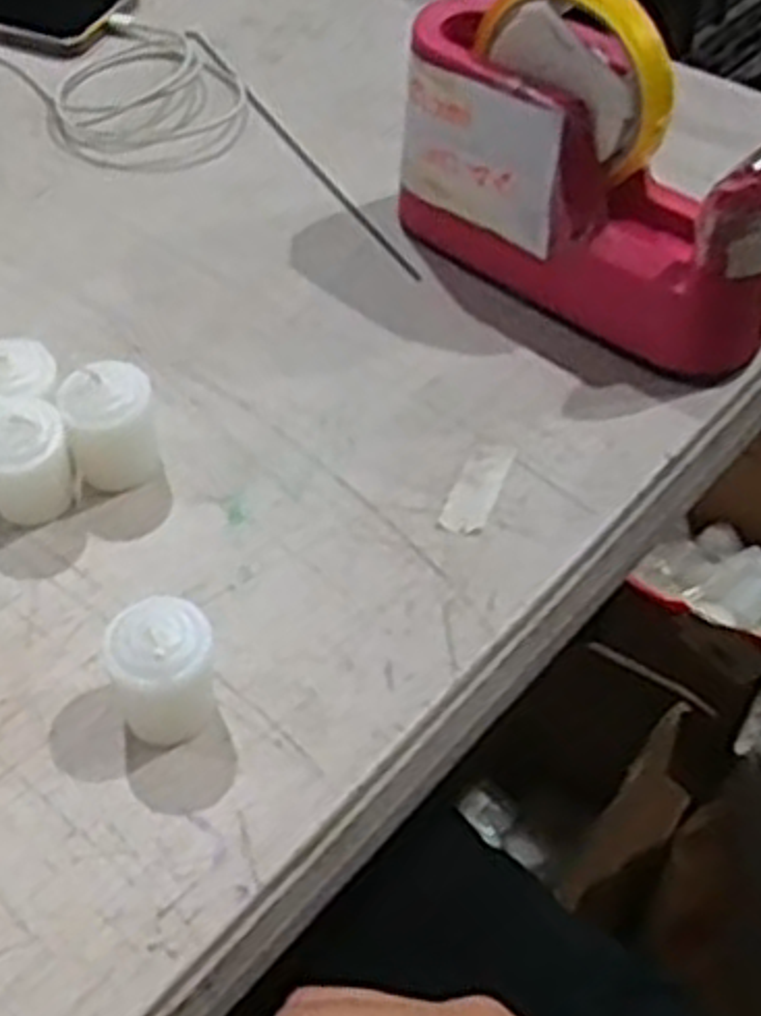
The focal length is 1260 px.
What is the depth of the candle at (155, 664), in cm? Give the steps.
Edges: (156, 595), (156, 750)
Actual size ≈ 5.5 cm
Size in pixels = 750 - 595 = 155 px
Distance from the camera = focal length * actual size / size in pixels = 1260 * 5.5 / 155 = 44.7 cm
